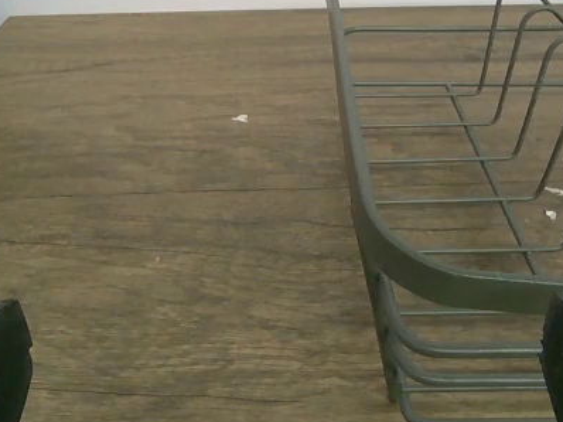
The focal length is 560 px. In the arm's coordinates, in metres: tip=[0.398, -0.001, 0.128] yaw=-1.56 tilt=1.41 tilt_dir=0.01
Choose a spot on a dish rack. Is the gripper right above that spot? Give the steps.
Dish rack: pixel (535, 155)
Going straight down, the gripper lands: below the picture
Error right in the picture ≈ 0.141 m
Error up in the picture ≈ 0.190 m
Picture right, in the arm's axes = (cos(yaw), sin(yaw)) = (cos(-1.56), sin(-1.56)) = (0.011, -1.000)
Picture up, in the arm's axes = (-sin(yaw), cos(yaw)) = (1.000, 0.011)
Move = error right × picture right + error up × picture up = 0.141 × (0.011, -1.000) + 0.190 × (1.000, 0.011) = (0.192, -0.139) m
Target = tip + move = (0.398, -0.001) + (0.192, -0.139) = (0.590, -0.140) m
Length of the move = √(0.192² + (-0.139)²) = 0.237 m
Lined up (within 0.02 m)? 0.237 ≥ 0.02, so no
